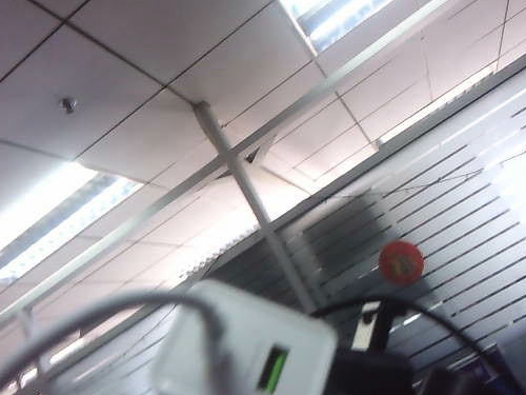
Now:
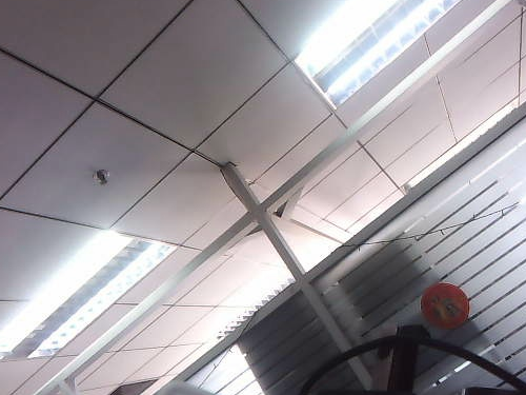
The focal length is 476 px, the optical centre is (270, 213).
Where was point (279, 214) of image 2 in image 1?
[250, 160]
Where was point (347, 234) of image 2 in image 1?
[316, 185]
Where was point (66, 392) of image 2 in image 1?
[24, 320]
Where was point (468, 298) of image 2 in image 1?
[424, 257]
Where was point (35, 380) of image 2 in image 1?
out of view
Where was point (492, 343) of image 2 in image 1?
[441, 301]
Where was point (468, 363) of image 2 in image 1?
[417, 317]
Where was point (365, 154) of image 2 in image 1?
[341, 105]
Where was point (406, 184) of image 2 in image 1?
[378, 140]
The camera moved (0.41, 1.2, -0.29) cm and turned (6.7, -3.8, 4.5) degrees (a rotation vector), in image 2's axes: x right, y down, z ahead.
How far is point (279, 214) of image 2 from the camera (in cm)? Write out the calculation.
Match in image 1: (250, 160)
Lens distortion: small
Without the rotation = (250, 160) rotated by (-6.7, 3.8, -4.5) degrees = (280, 216)
Disparity in y = 216 - 214 = 2 px, too small to triangulate
Depth by eye: about 225.2 cm
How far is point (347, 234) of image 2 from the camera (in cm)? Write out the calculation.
Match in image 1: (316, 185)
Lens distortion: small
Without the rotation = (316, 185) rotated by (-6.7, 3.8, -4.5) degrees = (348, 236)
Disparity in y = 236 - 234 = 2 px, too small to triangulate
Depth by eye: about 367.3 cm
